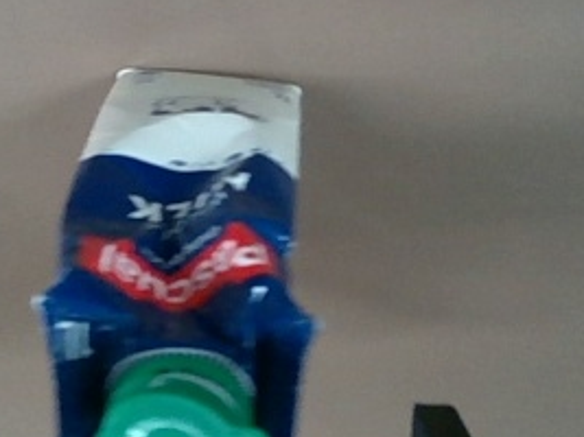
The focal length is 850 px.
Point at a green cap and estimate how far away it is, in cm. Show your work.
Location: (180, 435)
Edges: (99, 429), (259, 429)
Size in the image = 259 − 99 = 160 px
True size ≈ 3.1 cm
Depth = focal length × true size ÷ size in the image = 850 × 3.1 ÷ 160 = 16.5 cm
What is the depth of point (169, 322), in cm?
17.6
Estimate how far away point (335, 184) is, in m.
0.35
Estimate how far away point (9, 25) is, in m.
0.34
